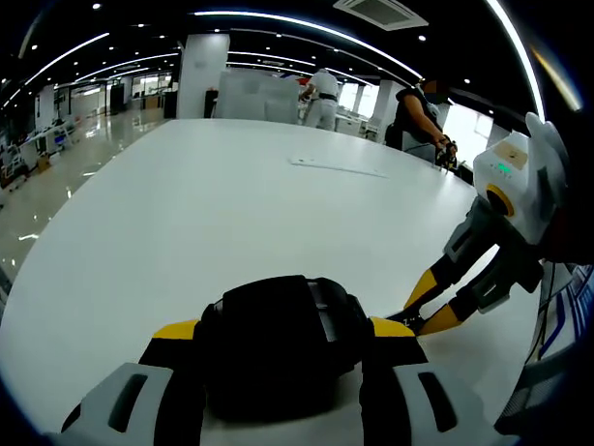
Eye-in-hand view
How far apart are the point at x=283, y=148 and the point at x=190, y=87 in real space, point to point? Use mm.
4413
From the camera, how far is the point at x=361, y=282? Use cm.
20.9
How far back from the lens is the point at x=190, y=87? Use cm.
324.1
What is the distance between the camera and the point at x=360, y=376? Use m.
0.124
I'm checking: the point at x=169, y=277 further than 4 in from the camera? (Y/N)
Y.
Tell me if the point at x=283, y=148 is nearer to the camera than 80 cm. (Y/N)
Y.
